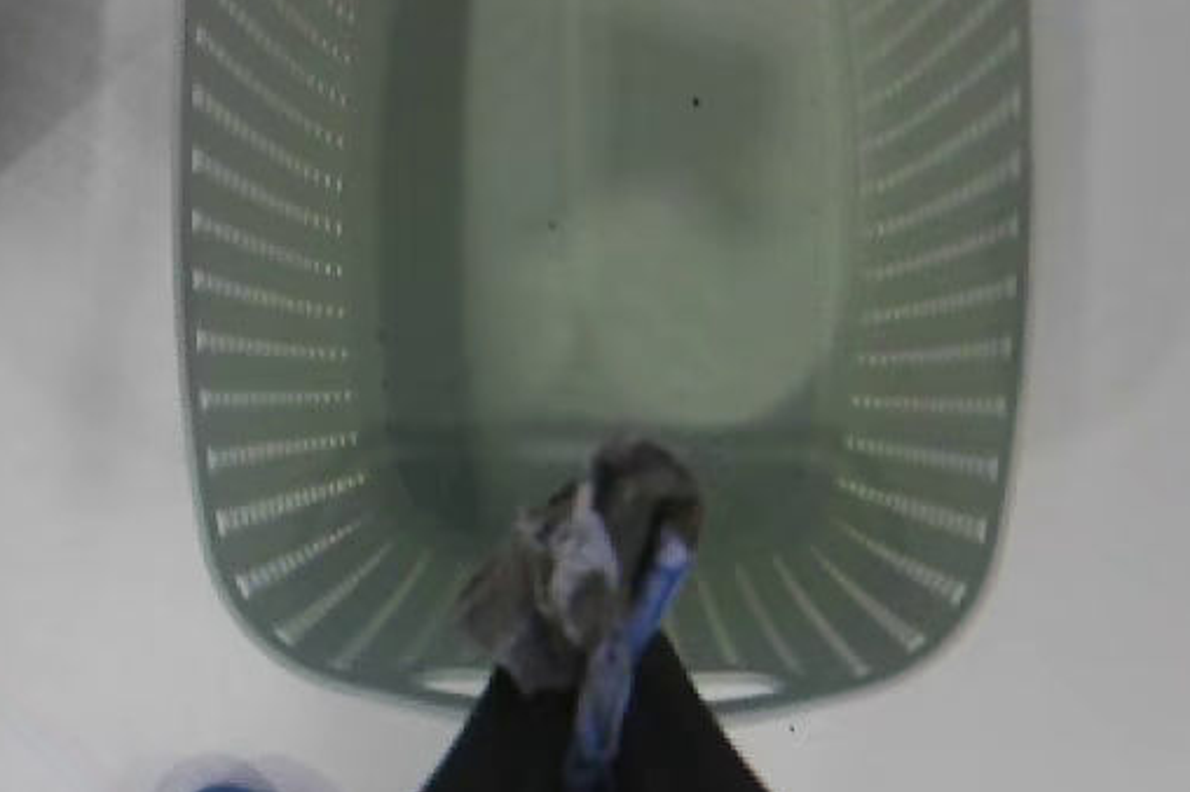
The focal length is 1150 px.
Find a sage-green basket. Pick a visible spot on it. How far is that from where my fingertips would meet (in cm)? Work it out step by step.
Where the fingertips would meet: at (578, 664), depth ≈ 12.1 cm
Sage-green basket: at (282, 376), depth ≈ 25.7 cm
Forward = object depth - fingertip depth = 25.7 - 12.1 = 13.6 cm
Right of the fingertips ≈ -6.8 cm
Down from the fingertips ≈ -3.6 cm
Straight-line distance = sqrt(forward^2 + right^2 + down^2) = sqrt(13.6^2 + (-6.8)^2 + (-3.6)^2) = 15.6 cm
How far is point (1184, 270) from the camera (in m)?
0.299
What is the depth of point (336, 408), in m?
0.284
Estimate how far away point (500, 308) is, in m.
0.300
